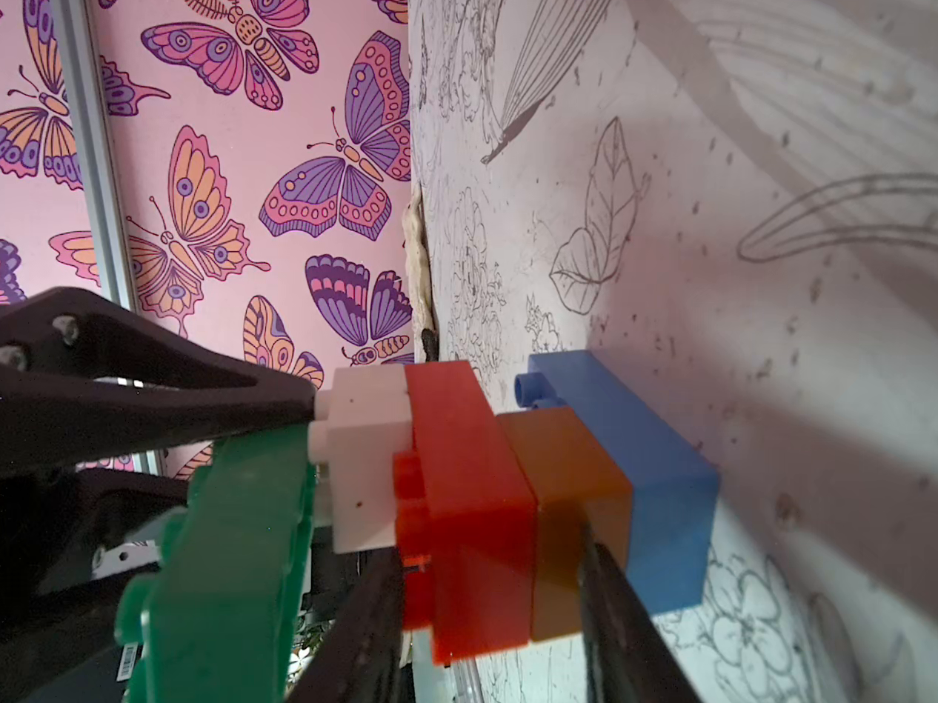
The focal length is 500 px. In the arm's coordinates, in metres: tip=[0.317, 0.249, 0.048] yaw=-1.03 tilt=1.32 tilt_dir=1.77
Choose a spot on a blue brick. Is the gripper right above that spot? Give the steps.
Blue brick: at (673, 478)
Where the gripper would land: (494, 577)
Gap right in the picture ≈ 0.003 m
Gap up in the picture ≈ 0.015 m
Picture right, in the arm's axes = (cos(yaw), sin(yaw)) = (cos(-1.03), sin(-1.03)) = (0.515, -0.857)
Picture up, in the arm's axes = (-sin(yaw), cos(yaw)) = (0.857, 0.515)
Move = gap right × picture right + gap up × picture up = 0.003 × (0.515, -0.857) + 0.015 × (0.857, 0.515) = (0.014, 0.005) m
Goal = tip + move = (0.317, 0.249) + (0.014, 0.005) = (0.331, 0.254) m
Length of the move = √(0.014² + 0.005²) = 0.015 m
Lined up (within 0.02 m)? 0.015 < 0.02, so yes
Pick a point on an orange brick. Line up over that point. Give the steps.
Orange brick: at (579, 484)
Where the gripper would land: (494, 577)
Gap right in the picture ≈ 0.001 m
Gap up in the picture ≈ 0.015 m
Picture right, in the arm's axes = (cos(yaw), sin(yaw)) = (cos(-1.03), sin(-1.03)) = (0.515, -0.857)
Picture up, in the arm's axes = (-sin(yaw), cos(yaw)) = (0.857, 0.515)
Move = gap right × picture right + gap up × picture up = 0.001 × (0.515, -0.857) + 0.015 × (0.857, 0.515) = (0.013, 0.007) m
Goal = tip + move = (0.317, 0.249) + (0.013, 0.007) = (0.330, 0.256) m
Length of the move = √(0.013² + 0.007²) = 0.015 m
Lined up before the move (within 0.02 m)? 0.015 < 0.02, so yes
